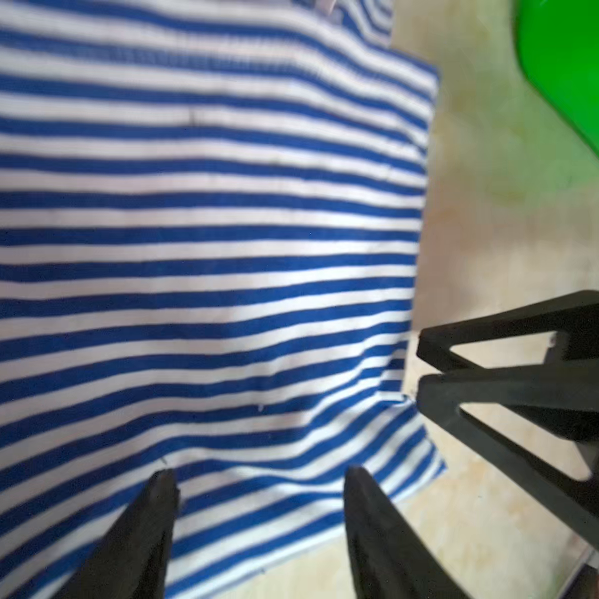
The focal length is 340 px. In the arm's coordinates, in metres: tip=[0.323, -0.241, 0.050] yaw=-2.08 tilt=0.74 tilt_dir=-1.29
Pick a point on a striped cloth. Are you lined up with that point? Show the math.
Striped cloth: pixel (131, 185)
Spot straight below the gripper: (206, 450)
Gap right in the picture ≈ -0.029 m
Gap up in the picture ≈ 0.080 m
Picture right, in the arm's axes = (cos(yaw), sin(yaw)) = (cos(-2.08), sin(-2.08)) = (-0.487, -0.873)
Picture up, in the arm's axes = (-sin(yaw), cos(yaw)) = (0.873, -0.487)
Move = gap right × picture right + gap up × picture up = -0.029 × (-0.487, -0.873) + 0.080 × (0.873, -0.487) = (0.084, -0.014) m
New position = tip + move = (0.323, -0.241) + (0.084, -0.014) = (0.407, -0.255) m
Distance to move = √(0.084² + (-0.014)²) = 0.085 m
Lined up (within 0.02 m)? 0.085 ≥ 0.02, so no
